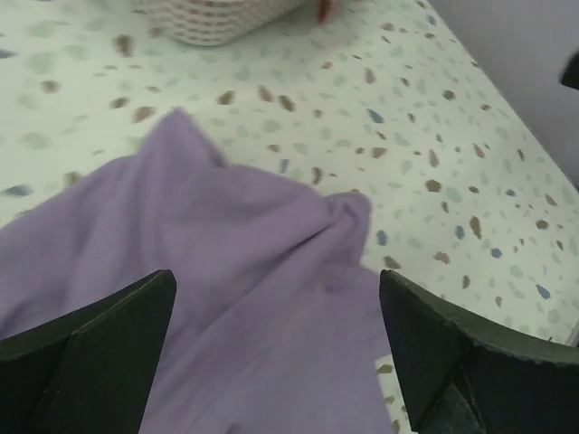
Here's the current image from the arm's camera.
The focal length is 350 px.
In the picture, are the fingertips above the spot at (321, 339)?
Yes.
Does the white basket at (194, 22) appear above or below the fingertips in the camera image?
Above.
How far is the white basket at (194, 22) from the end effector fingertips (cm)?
Roughly 25 cm.
